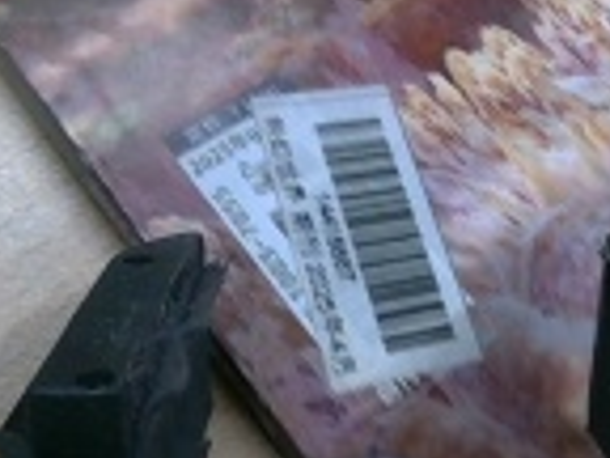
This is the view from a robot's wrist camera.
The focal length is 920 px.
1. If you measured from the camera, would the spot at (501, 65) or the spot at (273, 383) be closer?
spot at (273, 383)
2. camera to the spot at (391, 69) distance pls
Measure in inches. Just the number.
5.1
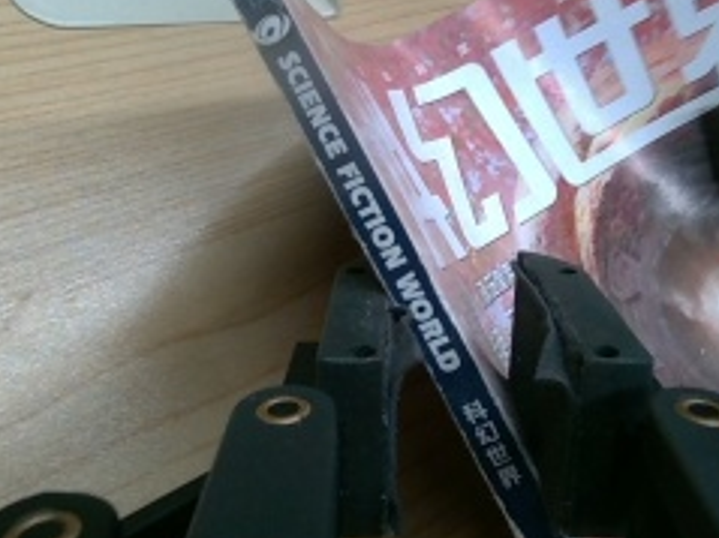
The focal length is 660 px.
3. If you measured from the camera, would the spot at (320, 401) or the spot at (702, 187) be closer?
spot at (320, 401)
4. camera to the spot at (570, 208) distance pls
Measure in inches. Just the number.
6.3
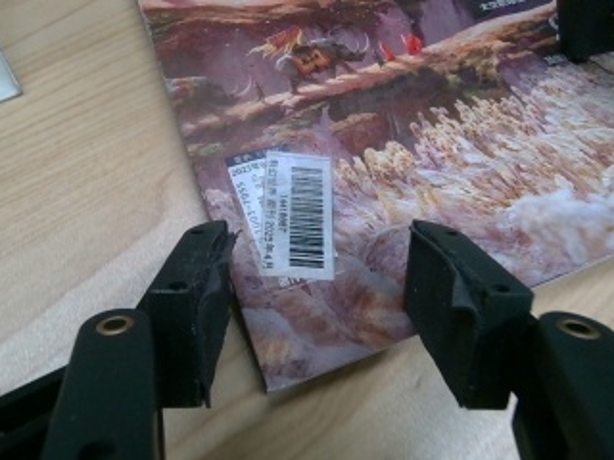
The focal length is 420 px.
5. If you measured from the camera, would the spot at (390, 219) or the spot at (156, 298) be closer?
spot at (156, 298)
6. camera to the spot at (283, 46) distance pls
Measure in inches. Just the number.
5.6
